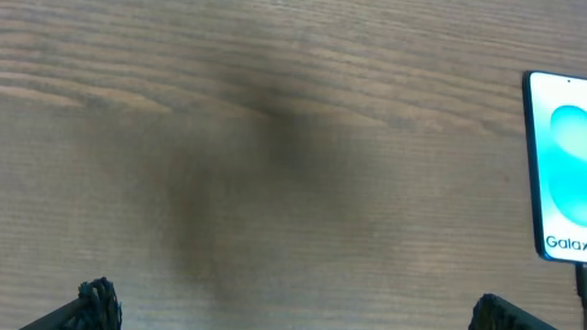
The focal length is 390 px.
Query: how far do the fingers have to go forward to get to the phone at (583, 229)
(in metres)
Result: about 0.176 metres
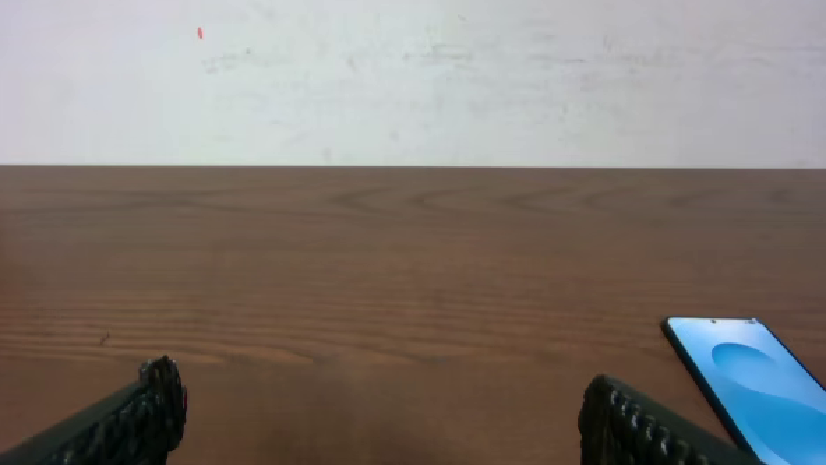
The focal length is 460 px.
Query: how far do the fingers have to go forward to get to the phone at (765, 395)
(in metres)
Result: about 0.149 metres
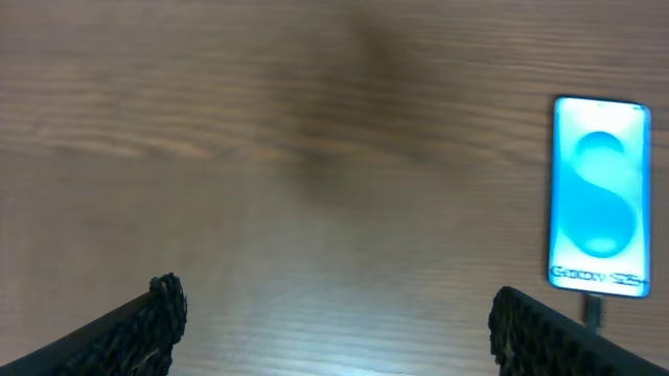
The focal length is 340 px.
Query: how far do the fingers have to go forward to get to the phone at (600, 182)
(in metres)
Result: about 0.176 metres
